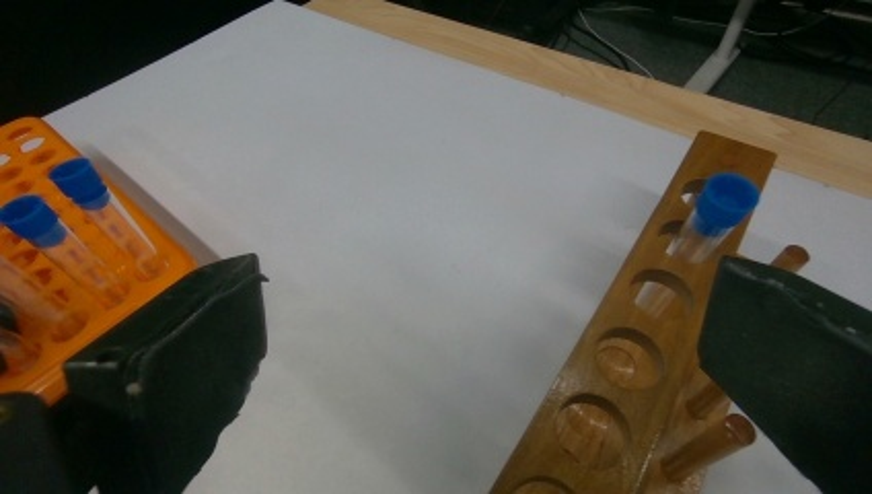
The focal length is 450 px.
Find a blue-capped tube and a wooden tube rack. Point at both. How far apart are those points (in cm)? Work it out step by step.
Blue-capped tube: at (75, 175), depth ≈ 18.9 cm
Wooden tube rack: at (613, 420), depth ≈ 14.3 cm
Gap in the image plane ≈ 22.7 cm
Depth gap = 18.9 - 14.3 = 4.6 cm
Straight-line distance = √(gap in the image plane² + depth gap²) = √(22.7² + 4.6²) = 23.2 cm
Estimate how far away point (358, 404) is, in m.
0.23
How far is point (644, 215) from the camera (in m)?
0.30
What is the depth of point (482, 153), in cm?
35.2
